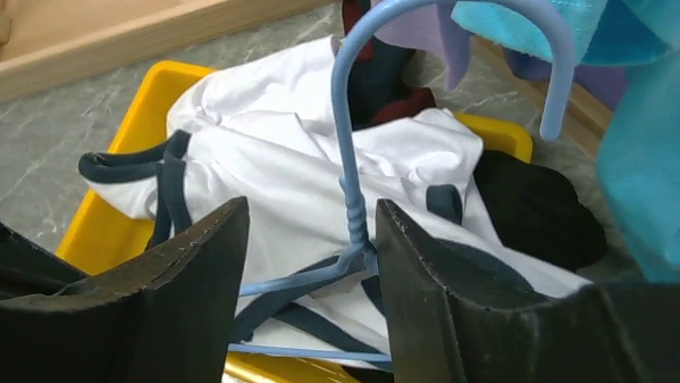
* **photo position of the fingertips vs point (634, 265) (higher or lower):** Higher
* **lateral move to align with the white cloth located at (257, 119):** Left 4.7 centimeters
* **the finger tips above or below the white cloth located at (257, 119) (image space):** Below
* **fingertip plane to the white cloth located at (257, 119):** 15.4 centimeters
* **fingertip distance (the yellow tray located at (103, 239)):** 35.5 centimeters
